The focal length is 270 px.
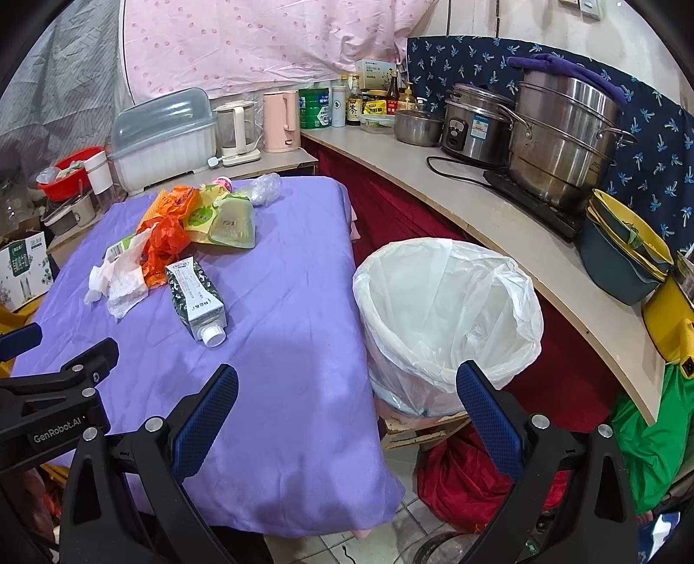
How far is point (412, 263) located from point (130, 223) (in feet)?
2.088

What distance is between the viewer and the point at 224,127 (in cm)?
75.2

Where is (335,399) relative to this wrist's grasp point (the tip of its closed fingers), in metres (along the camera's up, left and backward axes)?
(-0.073, 0.015, -0.127)

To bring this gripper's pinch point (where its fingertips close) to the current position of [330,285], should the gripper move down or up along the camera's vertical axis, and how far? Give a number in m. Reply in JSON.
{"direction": "up", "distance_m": 0.045}

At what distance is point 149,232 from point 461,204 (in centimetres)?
57.3

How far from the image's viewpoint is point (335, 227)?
476 millimetres

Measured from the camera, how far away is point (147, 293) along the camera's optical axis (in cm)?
32.4

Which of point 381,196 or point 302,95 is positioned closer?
point 381,196

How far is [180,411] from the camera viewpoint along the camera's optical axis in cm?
7.0

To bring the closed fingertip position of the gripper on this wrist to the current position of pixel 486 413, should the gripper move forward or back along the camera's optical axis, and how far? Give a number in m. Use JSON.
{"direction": "back", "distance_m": 0.051}

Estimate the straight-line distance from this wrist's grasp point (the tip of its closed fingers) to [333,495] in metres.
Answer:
0.156

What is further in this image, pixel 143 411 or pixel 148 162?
pixel 148 162

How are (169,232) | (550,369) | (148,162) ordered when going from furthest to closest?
(148,162), (550,369), (169,232)

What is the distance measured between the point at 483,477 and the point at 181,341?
793 millimetres

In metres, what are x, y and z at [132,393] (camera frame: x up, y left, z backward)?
(-0.119, 0.253, -0.220)

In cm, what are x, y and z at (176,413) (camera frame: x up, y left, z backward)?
(-4.0, 5.7, -6.9)

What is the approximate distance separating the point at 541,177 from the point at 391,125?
2.098 feet

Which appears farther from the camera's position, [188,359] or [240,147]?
[240,147]

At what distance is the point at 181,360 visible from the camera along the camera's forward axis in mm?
264

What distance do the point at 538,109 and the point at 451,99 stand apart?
381 millimetres

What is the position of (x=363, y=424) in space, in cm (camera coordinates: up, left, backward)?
(-13.0, -1.4, -24.1)

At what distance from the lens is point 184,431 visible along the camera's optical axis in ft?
0.204

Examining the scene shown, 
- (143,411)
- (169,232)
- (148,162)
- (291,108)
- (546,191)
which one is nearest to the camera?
(143,411)

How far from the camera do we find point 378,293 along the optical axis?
37.7 centimetres

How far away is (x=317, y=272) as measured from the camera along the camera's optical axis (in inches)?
15.17

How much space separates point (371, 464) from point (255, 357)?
16.7 cm

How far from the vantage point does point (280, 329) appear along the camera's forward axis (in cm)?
31.1
